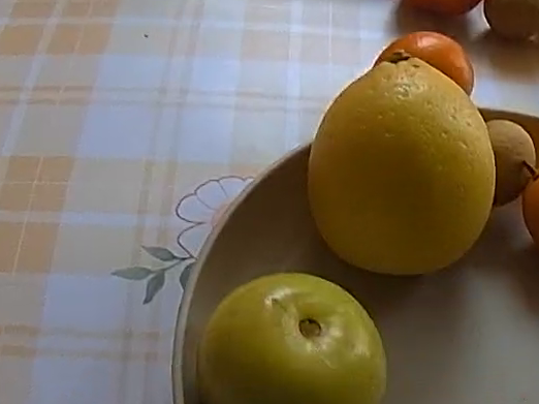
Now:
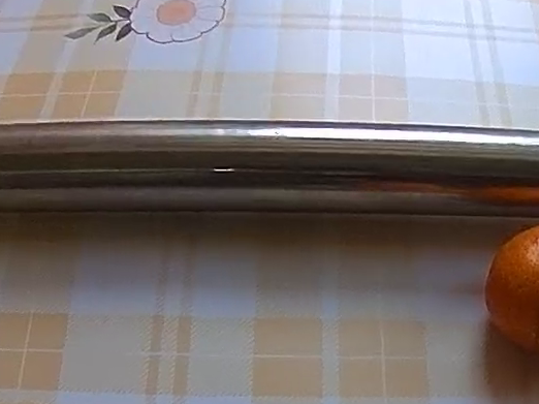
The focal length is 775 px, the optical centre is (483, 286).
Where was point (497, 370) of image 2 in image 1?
[405, 24]
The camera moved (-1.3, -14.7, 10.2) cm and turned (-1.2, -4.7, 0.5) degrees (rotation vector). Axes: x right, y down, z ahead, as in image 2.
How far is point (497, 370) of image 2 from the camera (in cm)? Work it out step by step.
Same point in image 1: (405, 24)
Lens distortion: too large to triangulate
Depth by eye ≈ 22.4 cm
